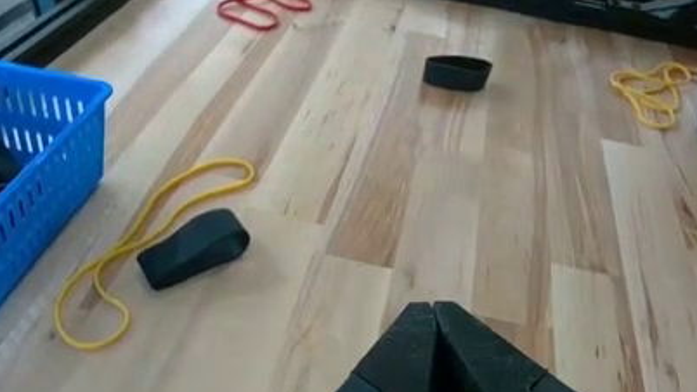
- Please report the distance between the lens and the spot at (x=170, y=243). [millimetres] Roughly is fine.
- around 283 mm
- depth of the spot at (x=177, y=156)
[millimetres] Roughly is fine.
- around 359 mm
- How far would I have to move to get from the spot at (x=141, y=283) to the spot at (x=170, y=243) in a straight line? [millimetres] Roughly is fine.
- around 25 mm
